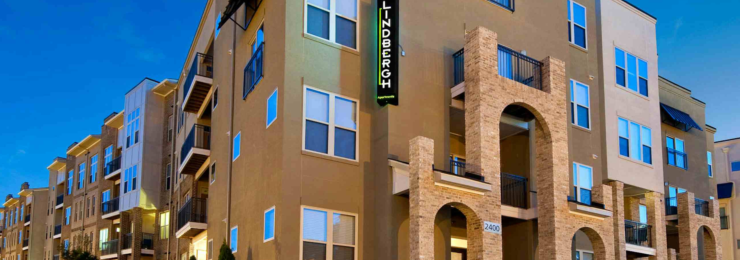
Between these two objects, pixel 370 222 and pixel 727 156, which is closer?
pixel 370 222

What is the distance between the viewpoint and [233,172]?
2485cm

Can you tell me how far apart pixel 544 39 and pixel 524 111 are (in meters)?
3.56

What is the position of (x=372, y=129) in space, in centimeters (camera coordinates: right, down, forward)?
(6, -1, 2081)

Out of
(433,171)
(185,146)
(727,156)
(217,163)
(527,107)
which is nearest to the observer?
(433,171)

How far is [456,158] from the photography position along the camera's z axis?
22.8 metres

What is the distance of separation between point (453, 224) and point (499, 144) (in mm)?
3082

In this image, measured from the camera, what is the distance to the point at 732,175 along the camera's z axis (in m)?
47.6

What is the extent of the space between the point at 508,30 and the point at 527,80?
195 cm

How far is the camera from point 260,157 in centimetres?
2128

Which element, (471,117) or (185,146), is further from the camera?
(185,146)

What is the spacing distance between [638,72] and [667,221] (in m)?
9.43

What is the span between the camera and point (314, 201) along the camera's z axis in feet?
63.4

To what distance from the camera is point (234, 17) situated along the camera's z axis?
26910 millimetres

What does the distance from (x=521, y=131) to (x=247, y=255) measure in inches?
378

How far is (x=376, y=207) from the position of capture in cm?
2014

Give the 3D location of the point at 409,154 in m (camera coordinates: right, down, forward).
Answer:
(1.05, 0.66, 19.72)

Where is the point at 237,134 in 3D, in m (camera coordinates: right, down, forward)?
(-4.44, 0.16, 24.87)

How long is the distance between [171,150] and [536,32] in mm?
24995

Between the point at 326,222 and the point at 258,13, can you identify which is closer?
the point at 326,222

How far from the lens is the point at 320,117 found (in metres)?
20.1

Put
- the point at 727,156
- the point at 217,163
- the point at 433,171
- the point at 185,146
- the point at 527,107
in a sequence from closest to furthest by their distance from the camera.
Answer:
the point at 433,171
the point at 527,107
the point at 217,163
the point at 185,146
the point at 727,156

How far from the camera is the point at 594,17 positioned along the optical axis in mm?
29012
